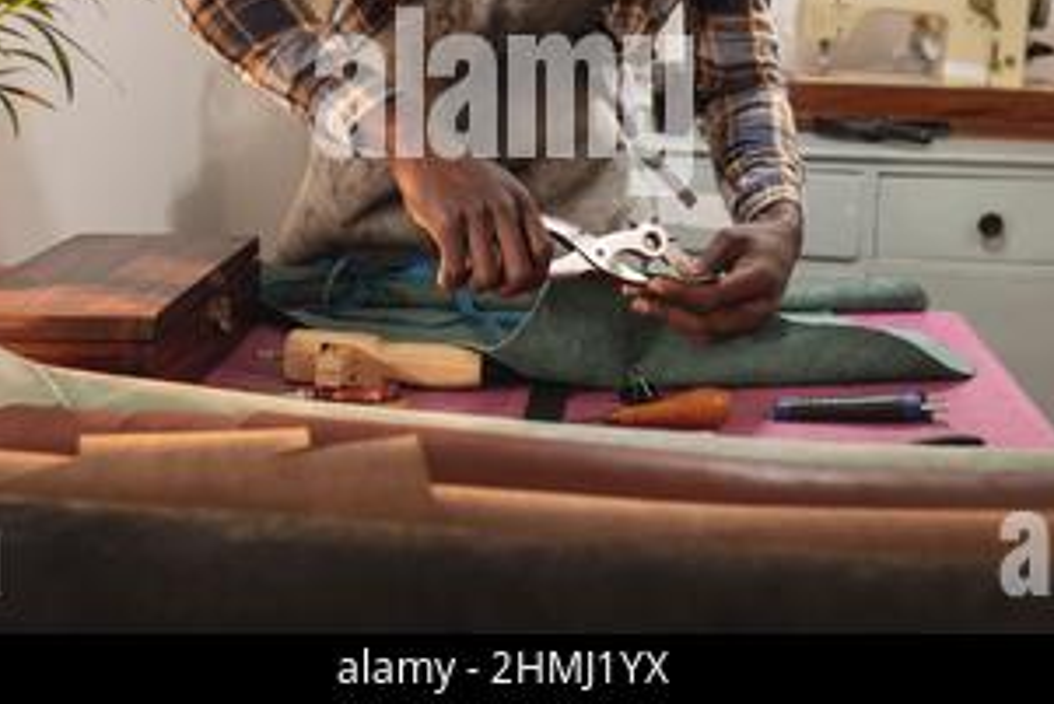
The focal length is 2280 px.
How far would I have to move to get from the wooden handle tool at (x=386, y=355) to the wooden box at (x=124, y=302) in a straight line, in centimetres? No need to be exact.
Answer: 22
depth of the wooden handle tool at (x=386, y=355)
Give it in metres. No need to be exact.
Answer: 1.91
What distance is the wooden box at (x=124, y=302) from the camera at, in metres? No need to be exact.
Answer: 1.85
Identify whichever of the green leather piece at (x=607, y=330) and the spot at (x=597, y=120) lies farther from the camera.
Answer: spot at (x=597, y=120)
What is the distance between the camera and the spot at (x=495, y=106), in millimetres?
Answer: 2320
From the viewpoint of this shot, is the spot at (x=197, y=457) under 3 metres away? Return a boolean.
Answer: True
